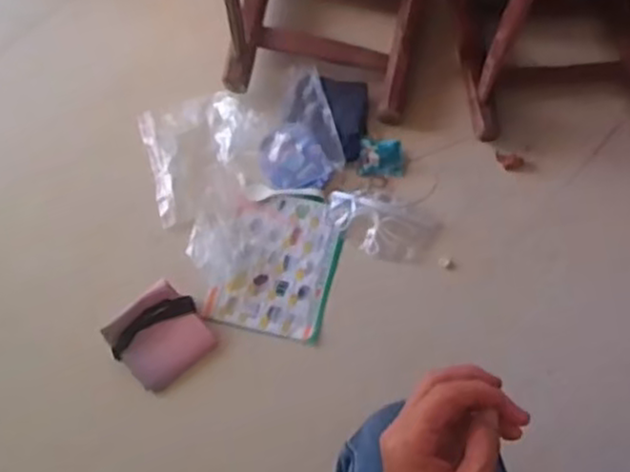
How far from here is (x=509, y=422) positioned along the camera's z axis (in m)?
0.456

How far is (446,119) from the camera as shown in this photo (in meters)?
1.069

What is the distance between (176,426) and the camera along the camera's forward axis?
3.291ft

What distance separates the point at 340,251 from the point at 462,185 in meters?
0.199

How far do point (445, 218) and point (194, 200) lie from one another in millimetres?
360

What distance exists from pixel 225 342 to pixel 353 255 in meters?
0.212

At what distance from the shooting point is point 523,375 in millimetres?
926

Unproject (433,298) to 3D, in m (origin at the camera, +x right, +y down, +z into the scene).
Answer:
(0.163, 0.086, 0.980)

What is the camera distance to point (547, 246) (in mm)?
991

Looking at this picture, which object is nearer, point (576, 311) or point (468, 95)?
point (576, 311)

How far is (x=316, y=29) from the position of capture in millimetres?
1137

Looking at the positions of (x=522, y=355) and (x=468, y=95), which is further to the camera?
(x=468, y=95)

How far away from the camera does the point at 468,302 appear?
3.182 feet

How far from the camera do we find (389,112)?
3.393 ft

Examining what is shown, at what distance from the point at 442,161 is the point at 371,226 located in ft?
0.480

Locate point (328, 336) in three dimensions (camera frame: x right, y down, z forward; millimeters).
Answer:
(19, 137, 982)

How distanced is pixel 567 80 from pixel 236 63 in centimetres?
49.5

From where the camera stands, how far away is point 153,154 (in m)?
1.069

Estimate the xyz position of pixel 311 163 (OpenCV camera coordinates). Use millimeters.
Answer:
(-5, -105, 1036)

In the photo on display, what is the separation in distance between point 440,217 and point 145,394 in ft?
1.560
